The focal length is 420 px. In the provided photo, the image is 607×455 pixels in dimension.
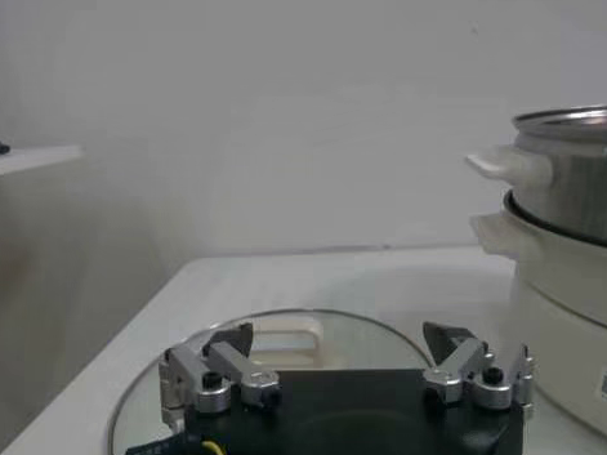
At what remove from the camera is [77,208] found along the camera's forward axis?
0.741 metres

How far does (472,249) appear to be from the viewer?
0.664 metres

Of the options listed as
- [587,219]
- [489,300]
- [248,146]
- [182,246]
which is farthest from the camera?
[182,246]

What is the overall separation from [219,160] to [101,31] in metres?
0.259

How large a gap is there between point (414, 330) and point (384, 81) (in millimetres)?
370

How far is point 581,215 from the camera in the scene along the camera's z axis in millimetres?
267

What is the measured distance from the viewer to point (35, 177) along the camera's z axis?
2.400 feet

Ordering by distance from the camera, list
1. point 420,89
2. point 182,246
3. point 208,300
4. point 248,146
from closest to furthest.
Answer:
1. point 208,300
2. point 420,89
3. point 248,146
4. point 182,246

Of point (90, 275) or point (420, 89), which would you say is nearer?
point (420, 89)

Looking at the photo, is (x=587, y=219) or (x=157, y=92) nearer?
(x=587, y=219)

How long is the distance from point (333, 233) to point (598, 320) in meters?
0.459

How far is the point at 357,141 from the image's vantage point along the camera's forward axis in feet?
2.160

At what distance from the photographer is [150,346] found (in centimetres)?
48.2

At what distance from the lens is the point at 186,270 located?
690 millimetres

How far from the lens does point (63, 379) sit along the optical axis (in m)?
0.855

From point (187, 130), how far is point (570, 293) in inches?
22.71

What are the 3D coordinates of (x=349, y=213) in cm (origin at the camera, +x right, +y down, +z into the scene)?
(7.6, -2.3, 69.4)

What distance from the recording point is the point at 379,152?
2.163ft

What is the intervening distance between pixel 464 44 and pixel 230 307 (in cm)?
49.4

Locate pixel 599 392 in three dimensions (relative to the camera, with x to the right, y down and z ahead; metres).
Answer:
(0.202, 0.112, 0.278)

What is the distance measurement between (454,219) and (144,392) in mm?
510

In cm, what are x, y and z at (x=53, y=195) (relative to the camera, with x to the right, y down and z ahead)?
(-43.1, -5.5, 74.0)

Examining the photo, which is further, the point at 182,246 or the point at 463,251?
the point at 182,246
